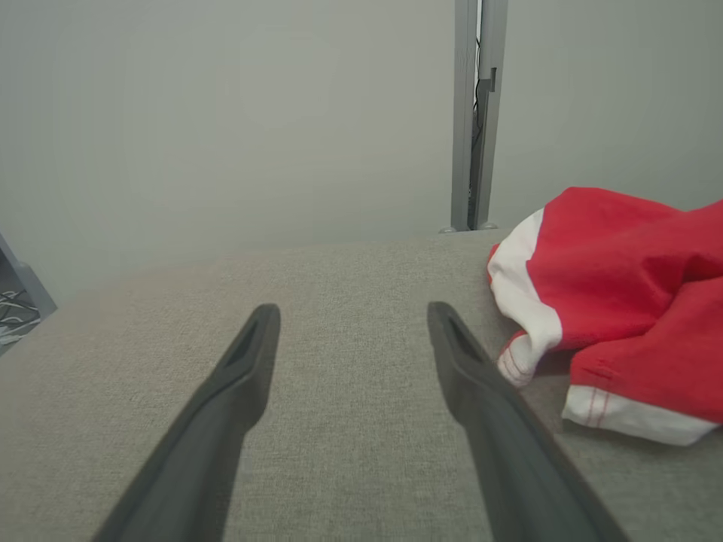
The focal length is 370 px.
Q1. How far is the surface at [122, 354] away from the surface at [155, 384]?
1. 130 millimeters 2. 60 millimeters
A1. 2

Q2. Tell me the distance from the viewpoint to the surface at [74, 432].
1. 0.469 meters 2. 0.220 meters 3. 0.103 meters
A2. 2

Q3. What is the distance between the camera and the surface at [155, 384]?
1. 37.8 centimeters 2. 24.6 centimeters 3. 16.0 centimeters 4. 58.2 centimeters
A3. 2

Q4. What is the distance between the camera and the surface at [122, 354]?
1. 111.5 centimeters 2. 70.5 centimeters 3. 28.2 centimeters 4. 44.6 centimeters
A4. 3

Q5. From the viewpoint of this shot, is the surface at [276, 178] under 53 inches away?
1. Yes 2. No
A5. 1

